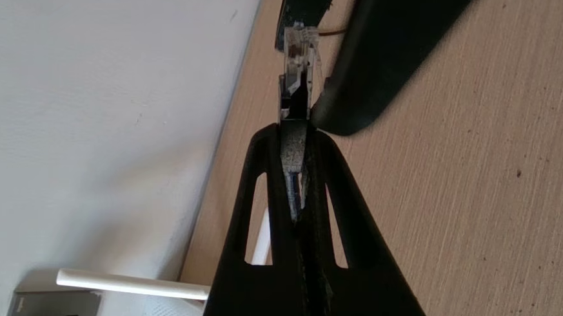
Looking at the spot at (538, 172) and the grey wall socket at (36, 310), what sits nearer the lens is the spot at (538, 172).
Looking at the spot at (69, 147) and the spot at (217, 60), what sits nearer the lens is the spot at (69, 147).
Looking at the spot at (159, 201) and the spot at (86, 106), what sits nearer the lens is the spot at (86, 106).
A string stretched from the grey wall socket at (36, 310) to the spot at (69, 147) would measure 164mm.
A straight line from the spot at (86, 106) to the spot at (159, 201) would be 135mm long.
By my estimate, the spot at (246, 20) is 530mm from the camera.
In camera coordinates, the spot at (214, 64) has a depth of 504mm.
